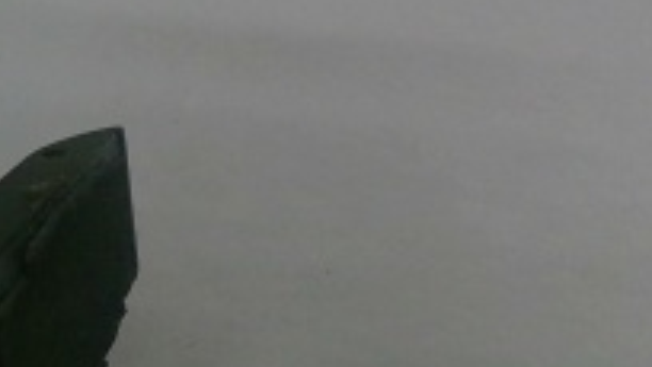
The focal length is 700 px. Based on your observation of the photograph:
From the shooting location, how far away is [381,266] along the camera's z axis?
0.14 m

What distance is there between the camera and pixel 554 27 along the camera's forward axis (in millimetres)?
179

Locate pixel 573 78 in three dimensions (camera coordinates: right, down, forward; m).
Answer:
(0.062, -0.027, 0.171)

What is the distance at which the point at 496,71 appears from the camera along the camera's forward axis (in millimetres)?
168

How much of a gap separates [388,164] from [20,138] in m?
0.08

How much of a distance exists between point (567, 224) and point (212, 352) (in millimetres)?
79

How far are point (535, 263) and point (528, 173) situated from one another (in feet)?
0.07

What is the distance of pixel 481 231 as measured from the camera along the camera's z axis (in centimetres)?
14.5

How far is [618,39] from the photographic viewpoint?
18.0 centimetres

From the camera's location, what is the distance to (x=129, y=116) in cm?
14.9

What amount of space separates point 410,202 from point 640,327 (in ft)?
0.17

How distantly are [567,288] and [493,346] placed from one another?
2.1 cm

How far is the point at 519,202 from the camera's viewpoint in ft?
0.49

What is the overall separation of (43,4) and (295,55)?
0.06 metres

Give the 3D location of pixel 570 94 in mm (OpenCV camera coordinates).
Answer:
(60, -22, 168)

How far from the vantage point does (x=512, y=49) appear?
0.568 feet

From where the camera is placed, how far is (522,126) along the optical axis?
161 mm

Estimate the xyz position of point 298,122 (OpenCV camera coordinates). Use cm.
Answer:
(-0.6, -1.4, 15.3)
